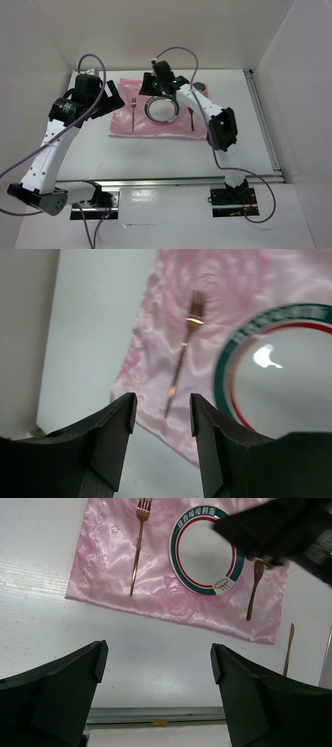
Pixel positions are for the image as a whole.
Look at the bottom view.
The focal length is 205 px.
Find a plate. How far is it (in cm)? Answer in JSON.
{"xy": [205, 552], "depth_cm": 47.6}
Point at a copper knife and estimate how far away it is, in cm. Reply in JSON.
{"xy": [288, 648], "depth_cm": 62.1}
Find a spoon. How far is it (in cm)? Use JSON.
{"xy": [254, 589], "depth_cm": 53.8}
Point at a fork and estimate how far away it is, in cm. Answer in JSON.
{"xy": [137, 549], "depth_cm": 41.8}
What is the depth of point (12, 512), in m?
0.34
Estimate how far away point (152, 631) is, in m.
0.46
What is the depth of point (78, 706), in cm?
11.0
